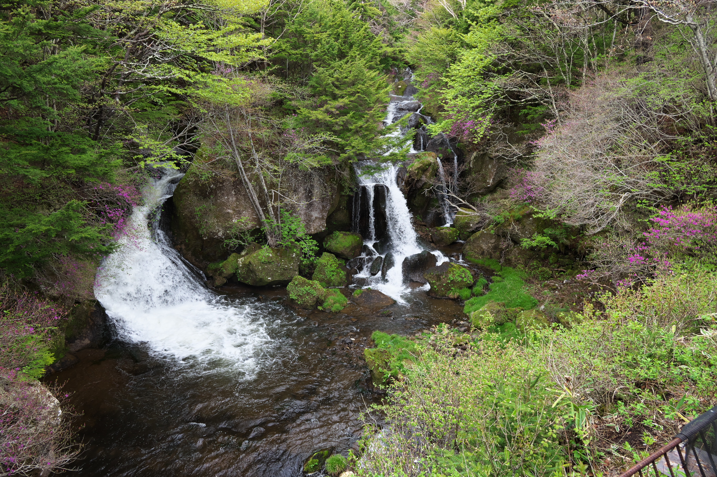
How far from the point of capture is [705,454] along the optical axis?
223 centimetres

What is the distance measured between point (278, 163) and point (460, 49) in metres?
9.44

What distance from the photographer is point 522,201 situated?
492 inches

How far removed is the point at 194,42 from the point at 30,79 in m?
5.76

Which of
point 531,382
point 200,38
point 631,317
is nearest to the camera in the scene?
point 531,382

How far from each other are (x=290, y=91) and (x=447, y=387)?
14.0 meters

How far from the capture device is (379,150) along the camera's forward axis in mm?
14445

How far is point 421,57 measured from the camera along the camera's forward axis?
1708 centimetres

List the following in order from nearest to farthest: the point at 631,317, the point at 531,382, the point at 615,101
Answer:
1. the point at 531,382
2. the point at 631,317
3. the point at 615,101

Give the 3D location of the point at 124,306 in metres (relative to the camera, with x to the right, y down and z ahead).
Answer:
(-7.88, 2.31, 10.44)

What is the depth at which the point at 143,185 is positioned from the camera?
1294 cm

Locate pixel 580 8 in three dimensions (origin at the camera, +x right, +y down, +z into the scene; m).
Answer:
(6.74, -6.96, 9.38)

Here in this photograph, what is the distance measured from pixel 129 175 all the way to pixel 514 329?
1284 centimetres

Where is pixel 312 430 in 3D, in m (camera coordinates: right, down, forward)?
(-0.97, 4.05, 6.52)

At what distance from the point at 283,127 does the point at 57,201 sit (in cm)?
818

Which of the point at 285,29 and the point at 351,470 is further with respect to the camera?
the point at 285,29

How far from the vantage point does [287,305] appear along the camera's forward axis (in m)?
12.0

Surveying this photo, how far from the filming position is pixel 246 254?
1337 cm

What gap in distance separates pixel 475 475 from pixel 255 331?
8.56 meters

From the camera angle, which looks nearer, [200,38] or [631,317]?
[631,317]

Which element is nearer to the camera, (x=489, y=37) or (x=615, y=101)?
(x=615, y=101)

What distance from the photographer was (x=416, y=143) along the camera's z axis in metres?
18.5

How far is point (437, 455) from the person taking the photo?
3.59 m
